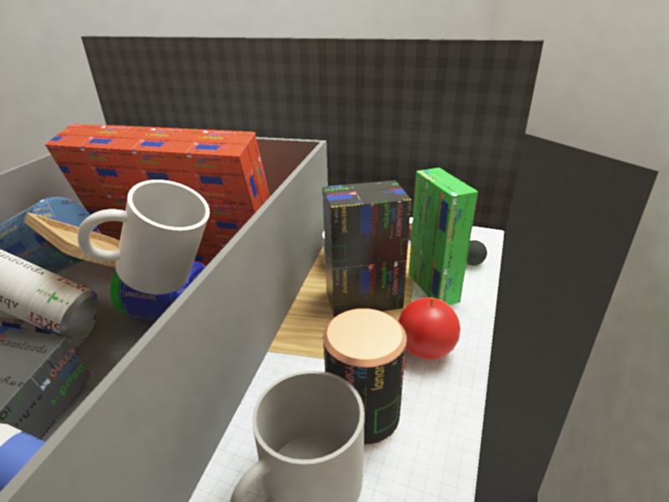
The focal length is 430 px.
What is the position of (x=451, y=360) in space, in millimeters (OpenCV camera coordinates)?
(136, 127, 503)

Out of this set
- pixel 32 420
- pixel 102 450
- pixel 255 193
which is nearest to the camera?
pixel 102 450

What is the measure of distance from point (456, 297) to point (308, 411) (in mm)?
277

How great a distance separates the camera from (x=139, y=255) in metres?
0.40

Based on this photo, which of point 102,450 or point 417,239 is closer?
point 102,450

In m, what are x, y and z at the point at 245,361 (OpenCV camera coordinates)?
(-0.094, 0.116, 0.457)

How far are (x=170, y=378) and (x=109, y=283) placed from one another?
397 millimetres

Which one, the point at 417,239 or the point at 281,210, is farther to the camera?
the point at 417,239

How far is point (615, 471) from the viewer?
611 mm

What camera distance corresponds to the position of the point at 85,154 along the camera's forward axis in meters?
0.57

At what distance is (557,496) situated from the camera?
2.931 ft

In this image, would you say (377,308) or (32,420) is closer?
(32,420)

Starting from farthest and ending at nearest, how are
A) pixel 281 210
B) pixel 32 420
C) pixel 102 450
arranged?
1. pixel 281 210
2. pixel 32 420
3. pixel 102 450

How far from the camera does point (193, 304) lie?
1.124ft

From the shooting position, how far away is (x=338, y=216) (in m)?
0.50

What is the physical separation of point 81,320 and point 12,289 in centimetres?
6.7

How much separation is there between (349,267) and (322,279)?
123 millimetres

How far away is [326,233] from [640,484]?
19.28 inches

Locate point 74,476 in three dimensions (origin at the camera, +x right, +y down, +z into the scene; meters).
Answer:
(-0.143, 0.124, 0.239)

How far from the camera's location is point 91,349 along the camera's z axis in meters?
0.53

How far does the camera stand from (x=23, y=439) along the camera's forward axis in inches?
13.29

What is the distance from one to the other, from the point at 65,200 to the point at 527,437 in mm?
1253

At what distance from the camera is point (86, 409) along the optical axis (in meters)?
0.24
